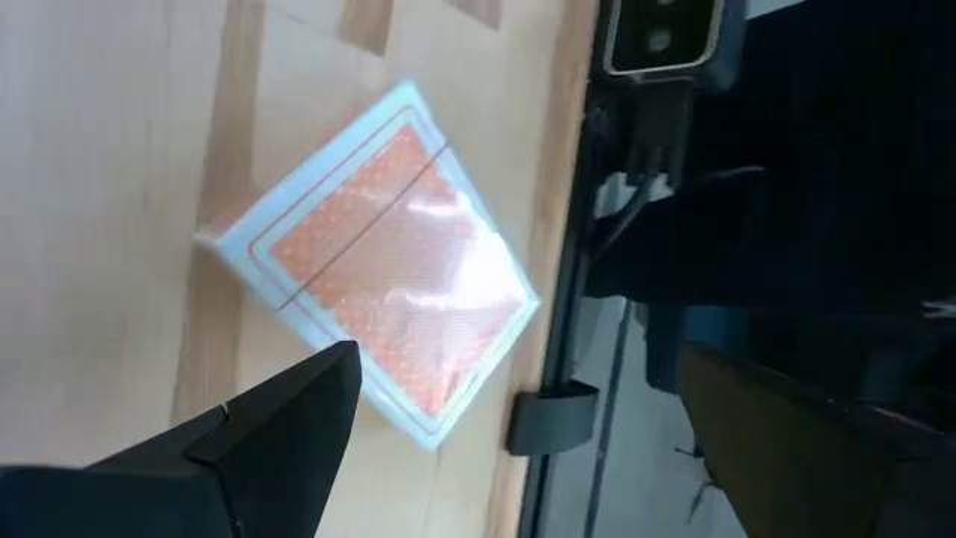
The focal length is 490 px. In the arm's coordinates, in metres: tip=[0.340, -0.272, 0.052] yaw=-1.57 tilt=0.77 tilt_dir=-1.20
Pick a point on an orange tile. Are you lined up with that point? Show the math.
Orange tile: at (380, 262)
Spot straight below the gripper: (409, 327)
Error right in the picture ≈ -0.009 m
Error up in the picture ≈ 0.020 m
Picture right, in the arm's axes = (cos(yaw), sin(yaw)) = (cos(-1.57), sin(-1.57)) = (0.001, -1.000)
Picture up, in the arm's axes = (-sin(yaw), cos(yaw)) = (1.000, 0.001)
Move = error right × picture right + error up × picture up = -0.009 × (0.001, -1.000) + 0.020 × (1.000, 0.001) = (0.020, 0.009) m
Target = tip + move = (0.340, -0.272) + (0.020, 0.009) = (0.360, -0.263) m
Length of the move = √(0.020² + 0.009²) = 0.022 m
Lined up (within 0.02 m)? 0.022 ≥ 0.02, so no
